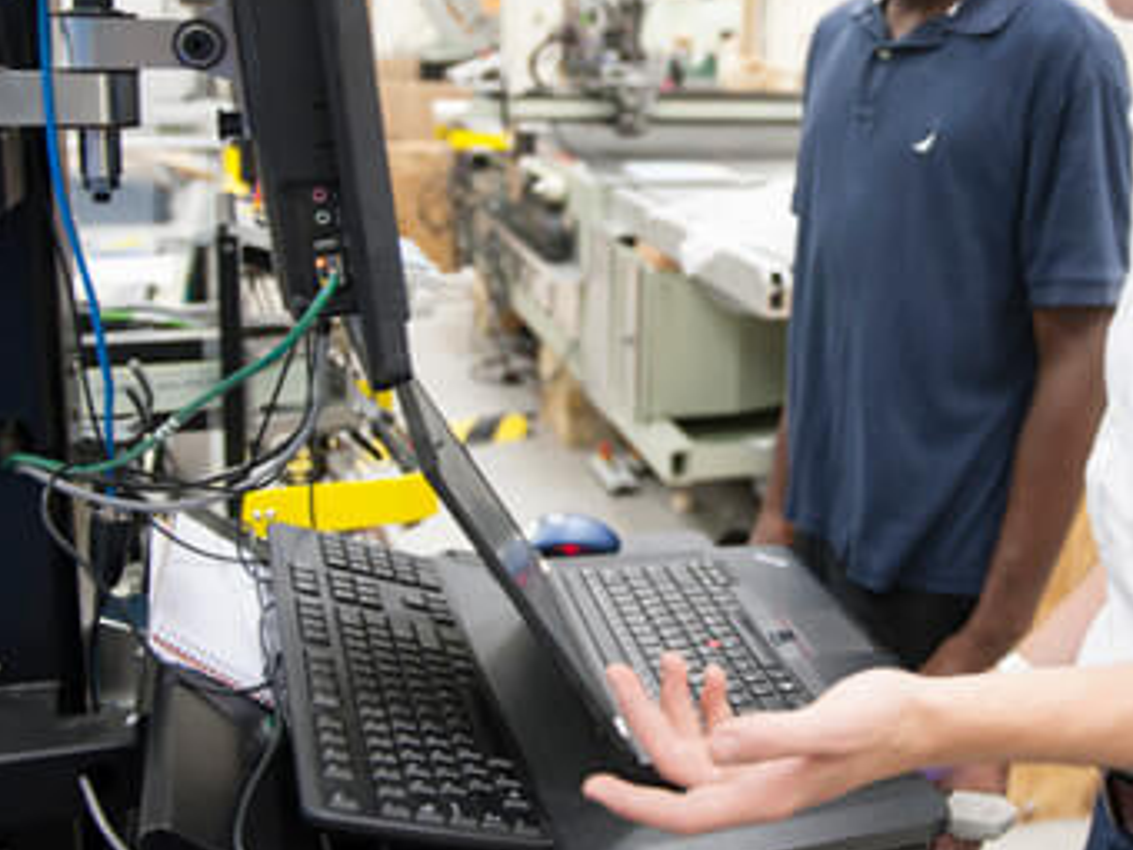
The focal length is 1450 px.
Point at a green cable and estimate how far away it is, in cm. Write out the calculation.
Location: (188, 408)
Endpoints: (11, 468), (341, 285)
Span in pixels = √((341 − 11)² + (468 − 285)²) = 377 px
Real span ≈ 20.2 cm
Distance = focal length × real span / span in pixels = 1450 × 20.2 / 377 = 77.7 cm
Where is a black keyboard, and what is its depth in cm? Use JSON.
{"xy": [391, 705], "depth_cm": 75.5}
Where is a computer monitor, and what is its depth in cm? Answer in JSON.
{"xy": [304, 8], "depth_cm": 67.4}
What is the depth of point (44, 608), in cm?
79.8
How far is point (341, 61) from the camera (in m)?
0.672
